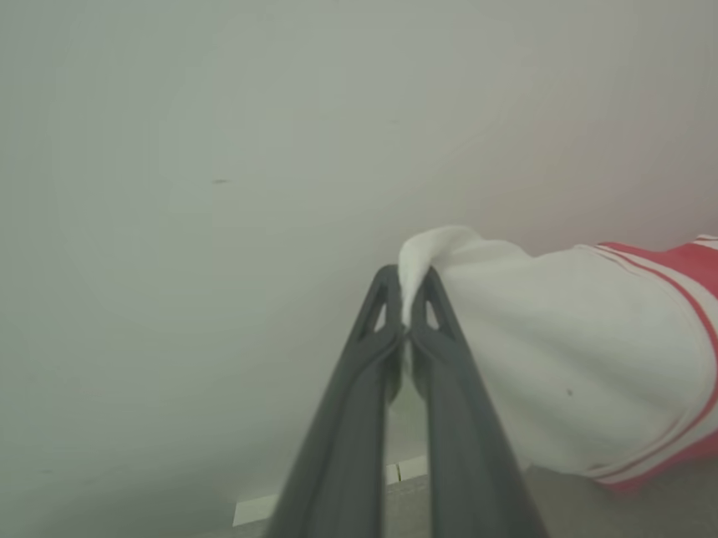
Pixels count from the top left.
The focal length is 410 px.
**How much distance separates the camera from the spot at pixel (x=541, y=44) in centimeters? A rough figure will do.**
~23 centimetres

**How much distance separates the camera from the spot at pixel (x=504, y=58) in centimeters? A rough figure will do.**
~23 centimetres

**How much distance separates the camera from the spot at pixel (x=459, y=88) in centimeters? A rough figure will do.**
~24 centimetres

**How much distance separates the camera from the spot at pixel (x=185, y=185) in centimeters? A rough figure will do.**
~28 centimetres

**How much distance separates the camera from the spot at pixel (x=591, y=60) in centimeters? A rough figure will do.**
~23 centimetres

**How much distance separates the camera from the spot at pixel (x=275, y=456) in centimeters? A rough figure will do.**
~43 centimetres

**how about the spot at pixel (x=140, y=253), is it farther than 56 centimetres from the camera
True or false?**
false

